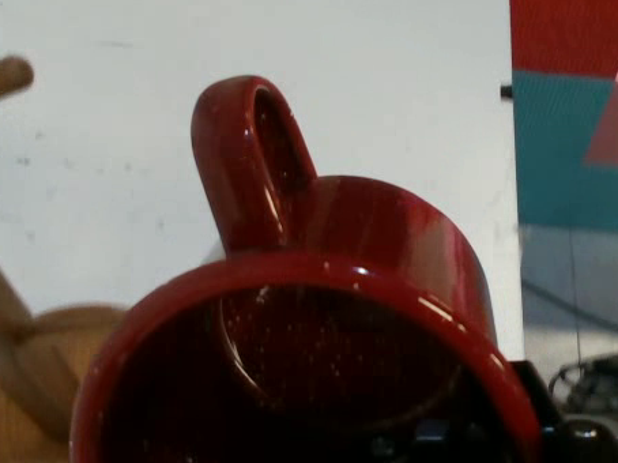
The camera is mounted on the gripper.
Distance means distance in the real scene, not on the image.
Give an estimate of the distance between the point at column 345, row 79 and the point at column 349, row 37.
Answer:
roughly 4.3cm
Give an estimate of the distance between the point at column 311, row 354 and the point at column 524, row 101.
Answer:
roughly 80.9cm
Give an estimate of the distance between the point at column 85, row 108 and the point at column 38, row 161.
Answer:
roughly 5.3cm
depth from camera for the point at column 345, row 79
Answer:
roughly 61.2cm
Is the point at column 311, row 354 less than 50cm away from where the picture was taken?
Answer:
yes
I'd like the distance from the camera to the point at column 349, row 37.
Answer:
roughly 63.5cm
